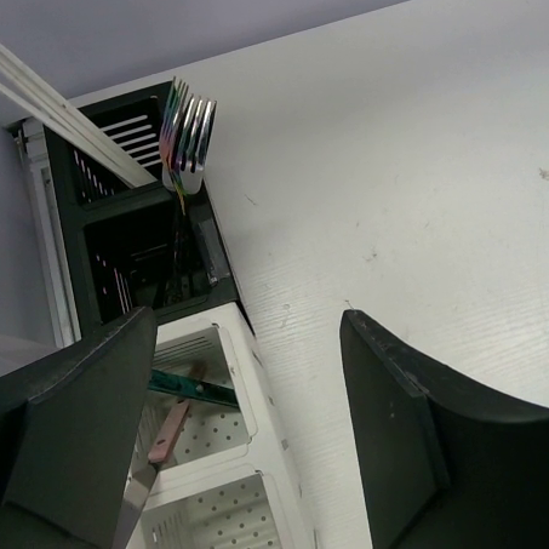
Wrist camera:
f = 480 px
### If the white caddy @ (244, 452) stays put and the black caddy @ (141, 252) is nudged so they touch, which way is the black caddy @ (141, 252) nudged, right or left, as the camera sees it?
Right.

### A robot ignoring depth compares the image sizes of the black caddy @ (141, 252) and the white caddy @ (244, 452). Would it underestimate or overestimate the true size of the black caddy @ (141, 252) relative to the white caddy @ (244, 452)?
Underestimate.

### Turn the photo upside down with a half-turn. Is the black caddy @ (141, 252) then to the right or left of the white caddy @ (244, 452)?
Right.

